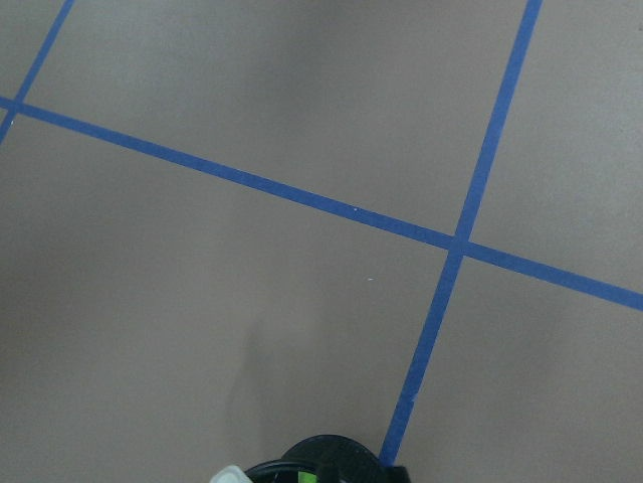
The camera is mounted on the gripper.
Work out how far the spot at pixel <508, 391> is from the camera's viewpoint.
It's 28.4 cm away.
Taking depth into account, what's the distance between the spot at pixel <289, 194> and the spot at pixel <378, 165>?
Estimated: 6.8 cm.
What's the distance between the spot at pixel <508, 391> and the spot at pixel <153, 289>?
roughly 25.5 cm
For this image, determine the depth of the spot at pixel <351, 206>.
It's 33.2 cm away.
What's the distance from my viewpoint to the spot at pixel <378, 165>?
It's 33.5 cm away.
